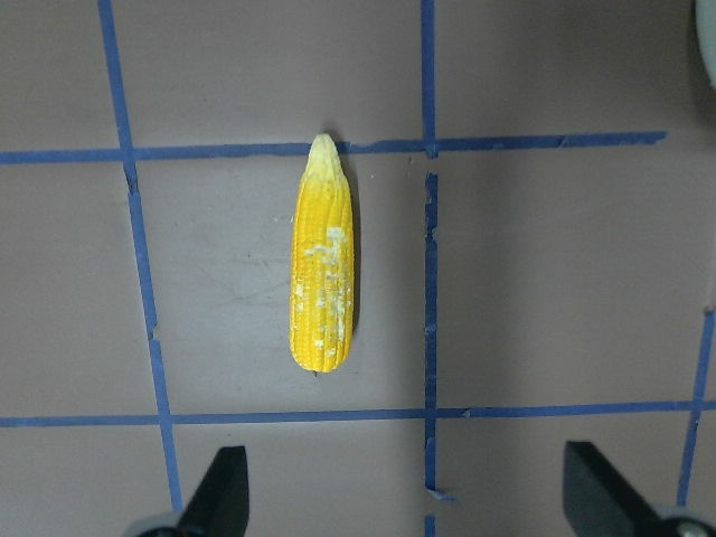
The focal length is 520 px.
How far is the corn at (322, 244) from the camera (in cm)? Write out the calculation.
Real span ≈ 18.1 cm
Endpoints: (320, 371), (325, 134)
Apparent span = sqrt((325 - 320)^2 + (371 - 134)^2) = 237 px
Depth = focal length * real span / apparent span = 520 * 18.1 / 237 = 39.7 cm
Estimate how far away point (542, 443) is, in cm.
47.8
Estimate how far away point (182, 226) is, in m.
0.424
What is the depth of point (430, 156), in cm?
40.8
